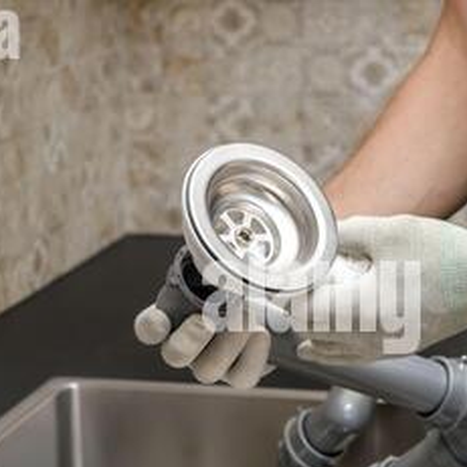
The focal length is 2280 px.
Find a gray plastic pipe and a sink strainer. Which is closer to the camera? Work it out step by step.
Gray plastic pipe: at (350, 409), depth ≈ 180.7 cm
Sink strainer: at (257, 221), depth ≈ 153.0 cm
Comparison: 153.0 < 180.7
Closer: sink strainer
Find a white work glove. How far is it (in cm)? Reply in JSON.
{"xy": [441, 286], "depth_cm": 156.2}
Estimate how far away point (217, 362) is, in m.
1.57
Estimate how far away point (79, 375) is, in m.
2.03
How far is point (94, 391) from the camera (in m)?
2.01
